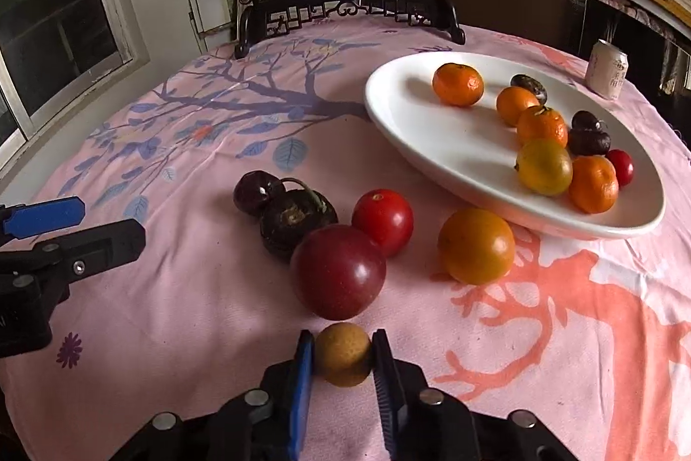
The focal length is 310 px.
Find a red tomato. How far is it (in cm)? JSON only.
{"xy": [383, 220], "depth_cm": 13.5}
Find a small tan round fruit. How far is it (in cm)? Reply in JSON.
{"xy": [342, 354], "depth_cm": 10.7}
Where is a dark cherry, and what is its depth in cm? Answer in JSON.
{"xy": [256, 192], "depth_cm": 16.2}
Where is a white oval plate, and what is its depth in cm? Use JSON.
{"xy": [423, 135], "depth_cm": 20.4}
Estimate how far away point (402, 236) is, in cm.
14.0
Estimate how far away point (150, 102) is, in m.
0.35
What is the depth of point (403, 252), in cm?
15.6
